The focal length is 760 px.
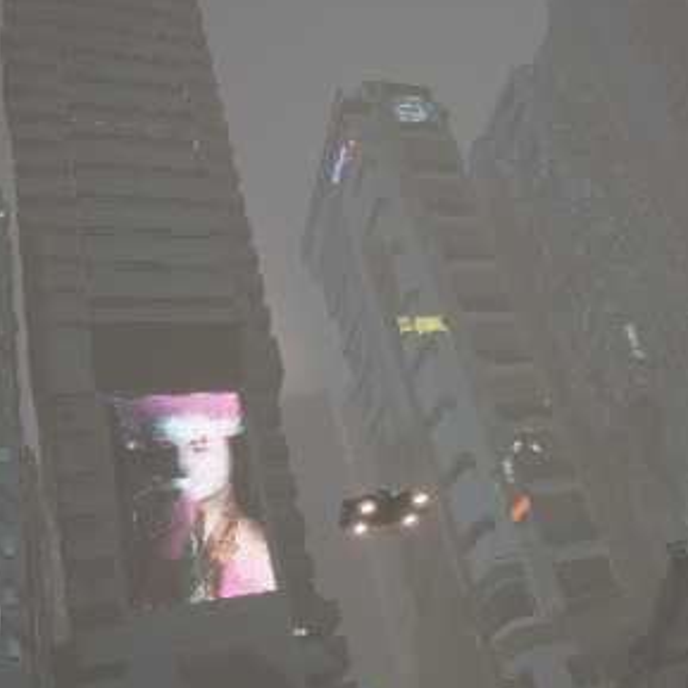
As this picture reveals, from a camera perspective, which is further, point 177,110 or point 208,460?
point 208,460

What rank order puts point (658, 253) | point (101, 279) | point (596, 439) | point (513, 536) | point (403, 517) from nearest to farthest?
1. point (403, 517)
2. point (101, 279)
3. point (513, 536)
4. point (596, 439)
5. point (658, 253)

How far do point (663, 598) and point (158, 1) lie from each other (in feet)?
203

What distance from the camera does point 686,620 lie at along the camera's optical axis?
3855cm

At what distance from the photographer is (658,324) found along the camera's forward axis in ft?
238

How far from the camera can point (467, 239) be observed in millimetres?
77378

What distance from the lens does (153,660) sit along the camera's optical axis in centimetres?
4091

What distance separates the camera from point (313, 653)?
45.7 metres

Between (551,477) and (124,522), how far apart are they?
3613 centimetres

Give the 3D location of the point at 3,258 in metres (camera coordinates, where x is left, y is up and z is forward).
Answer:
(22.86, 5.18, 57.43)

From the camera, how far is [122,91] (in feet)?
210

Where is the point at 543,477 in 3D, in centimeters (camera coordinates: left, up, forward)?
(-1682, -1122, 6144)

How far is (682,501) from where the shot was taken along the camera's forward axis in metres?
69.3

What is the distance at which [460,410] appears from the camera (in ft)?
221

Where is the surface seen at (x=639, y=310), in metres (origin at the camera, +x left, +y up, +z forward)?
(-28.67, 3.05, 72.50)

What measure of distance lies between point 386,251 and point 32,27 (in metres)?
35.7

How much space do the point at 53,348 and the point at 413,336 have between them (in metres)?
31.9

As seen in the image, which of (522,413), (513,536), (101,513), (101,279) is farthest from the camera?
(522,413)

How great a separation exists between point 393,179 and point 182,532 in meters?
42.4

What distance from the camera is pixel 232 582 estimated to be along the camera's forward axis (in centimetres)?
6407

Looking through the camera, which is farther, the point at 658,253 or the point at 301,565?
the point at 658,253

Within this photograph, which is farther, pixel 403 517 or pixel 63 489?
pixel 63 489

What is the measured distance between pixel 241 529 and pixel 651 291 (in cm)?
4737
